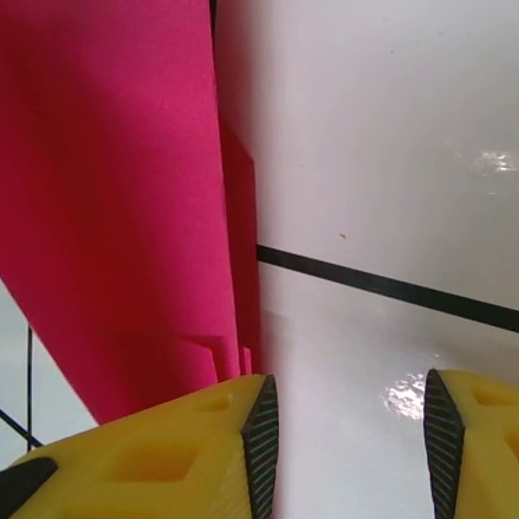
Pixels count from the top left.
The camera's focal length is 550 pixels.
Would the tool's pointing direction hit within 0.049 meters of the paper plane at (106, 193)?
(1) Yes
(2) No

2

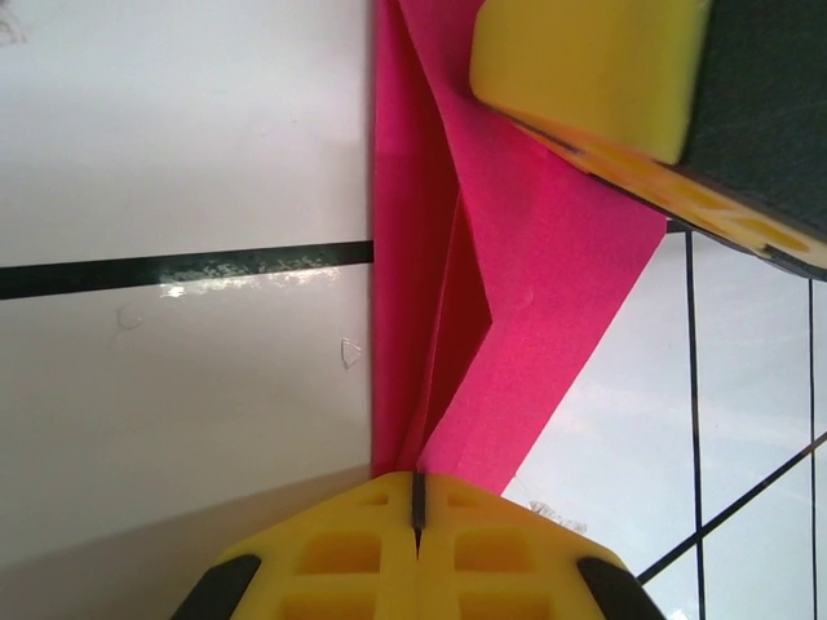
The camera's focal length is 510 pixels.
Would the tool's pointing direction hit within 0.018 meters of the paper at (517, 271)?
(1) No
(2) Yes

1

